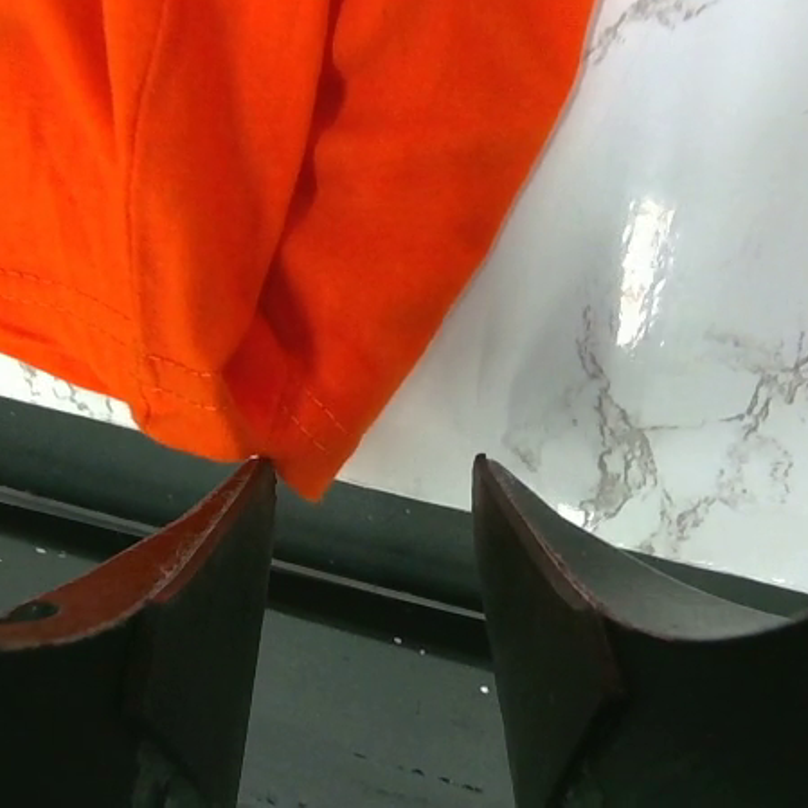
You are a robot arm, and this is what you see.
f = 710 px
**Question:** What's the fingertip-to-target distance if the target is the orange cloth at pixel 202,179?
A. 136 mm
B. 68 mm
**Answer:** B.

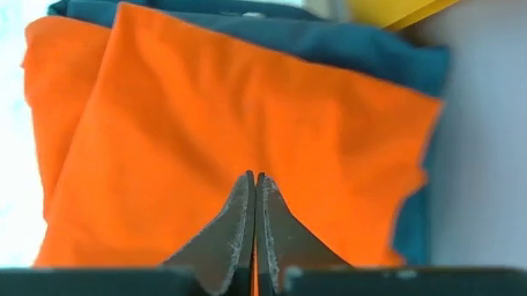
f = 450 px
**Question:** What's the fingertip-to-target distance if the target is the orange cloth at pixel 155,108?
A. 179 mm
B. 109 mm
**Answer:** B.

